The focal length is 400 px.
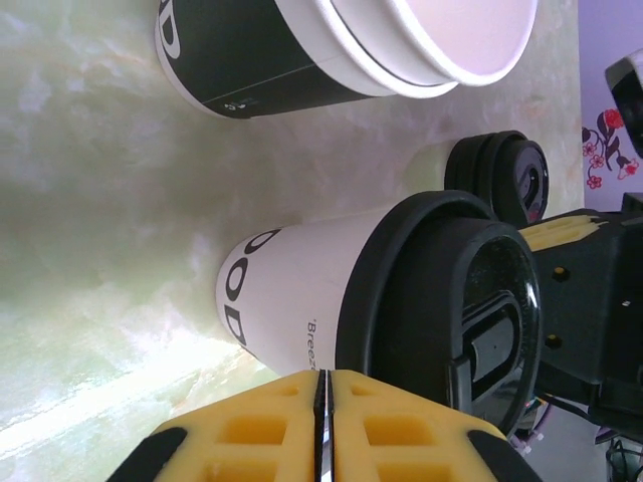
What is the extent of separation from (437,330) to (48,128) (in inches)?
5.97

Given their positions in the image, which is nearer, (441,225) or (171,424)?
(171,424)

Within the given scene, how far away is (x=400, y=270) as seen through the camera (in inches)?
4.40

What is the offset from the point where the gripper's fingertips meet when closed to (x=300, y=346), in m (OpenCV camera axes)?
(-0.008, 0.005, 0.033)

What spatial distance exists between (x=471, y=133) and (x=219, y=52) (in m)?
0.274

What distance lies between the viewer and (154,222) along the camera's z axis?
17.0 cm

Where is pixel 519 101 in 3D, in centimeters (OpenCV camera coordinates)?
(20.7, -14.5, 40.9)

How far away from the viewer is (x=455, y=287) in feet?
0.336

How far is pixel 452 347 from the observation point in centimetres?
9.9

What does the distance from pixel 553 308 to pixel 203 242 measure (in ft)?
0.495

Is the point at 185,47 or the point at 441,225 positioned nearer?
the point at 441,225

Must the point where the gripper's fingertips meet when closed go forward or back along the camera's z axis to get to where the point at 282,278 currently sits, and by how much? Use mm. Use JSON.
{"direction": "forward", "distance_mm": 47}

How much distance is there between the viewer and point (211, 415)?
0.068m

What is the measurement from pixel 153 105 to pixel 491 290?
0.154 metres

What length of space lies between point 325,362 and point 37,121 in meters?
0.133

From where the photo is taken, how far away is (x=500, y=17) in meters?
0.118

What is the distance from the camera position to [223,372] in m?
0.194

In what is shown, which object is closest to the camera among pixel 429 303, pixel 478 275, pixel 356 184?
pixel 429 303

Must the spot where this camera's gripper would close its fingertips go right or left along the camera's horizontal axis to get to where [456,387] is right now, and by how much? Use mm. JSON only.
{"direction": "right", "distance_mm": 33}

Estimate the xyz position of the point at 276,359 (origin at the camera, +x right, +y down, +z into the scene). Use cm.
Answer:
(-1.7, 4.4, 14.6)

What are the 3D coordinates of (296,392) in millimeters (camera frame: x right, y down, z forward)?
(-5, 30, 78)

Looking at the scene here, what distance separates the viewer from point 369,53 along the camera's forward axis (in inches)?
3.80

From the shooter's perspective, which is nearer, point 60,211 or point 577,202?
point 60,211

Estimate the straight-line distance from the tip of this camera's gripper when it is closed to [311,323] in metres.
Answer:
0.029

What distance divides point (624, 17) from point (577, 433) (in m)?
0.594

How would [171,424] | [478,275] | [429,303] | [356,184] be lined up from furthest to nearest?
1. [356,184]
2. [478,275]
3. [429,303]
4. [171,424]

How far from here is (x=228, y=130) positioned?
19.2 cm
